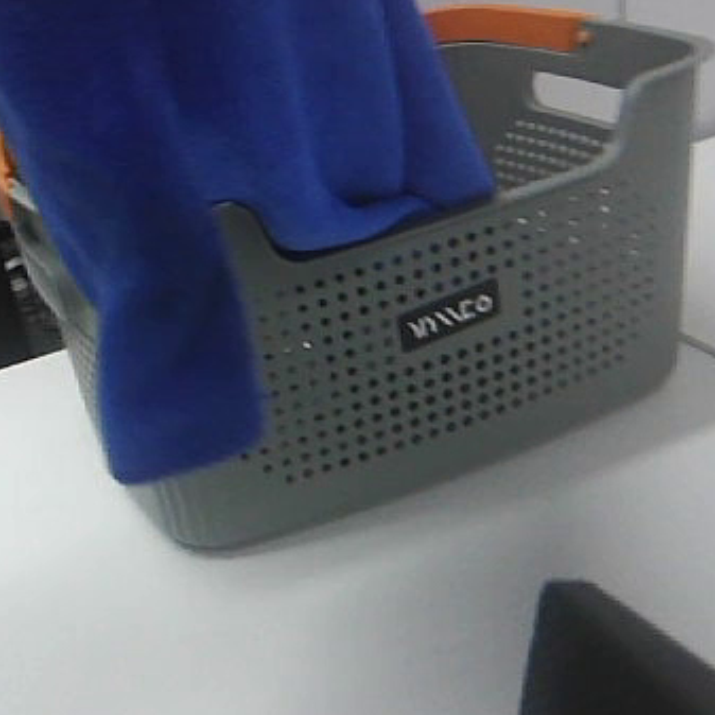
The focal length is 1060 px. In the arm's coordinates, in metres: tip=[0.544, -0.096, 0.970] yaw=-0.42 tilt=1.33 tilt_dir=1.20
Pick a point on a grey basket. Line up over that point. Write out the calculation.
Grey basket: pixel (467, 399)
Where the gripper would land: below the image
Gap right in the image ≈ 0.082 m
Gap up in the image ≈ 0.288 m
Image right, in the arm's axes = (cos(yaw), sin(yaw)) = (cos(-0.42), sin(-0.42)) = (0.913, -0.408)
Image up, in the arm's axes = (-sin(yaw), cos(yaw)) = (0.408, 0.913)
Move = gap right · image right + gap up · image up = 0.082 · (0.913, -0.408) + 0.288 · (0.408, 0.913) = (0.192, 0.229) m
Goal = tip + move = (0.544, -0.096) + (0.192, 0.229) = (0.736, 0.133) m
Distance to move = √(0.192² + 0.229²) = 0.299 m
Lined up already (within 0.02 m)? 0.299 ≥ 0.02, so no
